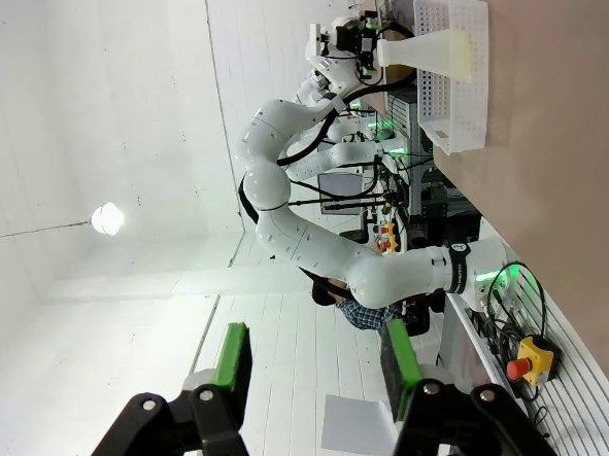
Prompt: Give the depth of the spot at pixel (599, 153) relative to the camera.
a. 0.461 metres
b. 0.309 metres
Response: b

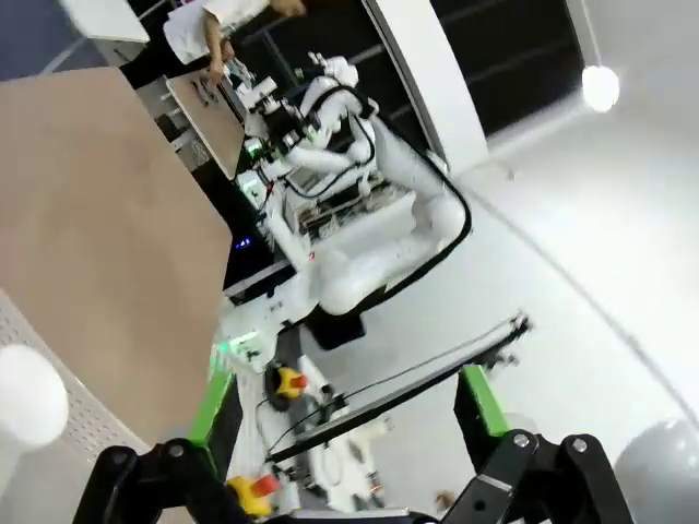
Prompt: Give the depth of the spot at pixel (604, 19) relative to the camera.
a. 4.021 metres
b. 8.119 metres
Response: a

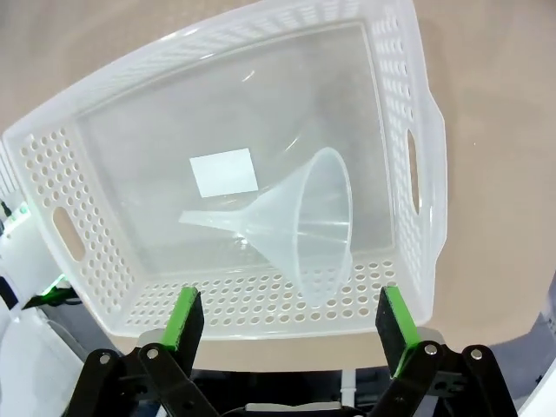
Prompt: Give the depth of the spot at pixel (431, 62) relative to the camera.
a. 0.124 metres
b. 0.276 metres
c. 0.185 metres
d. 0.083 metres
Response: c

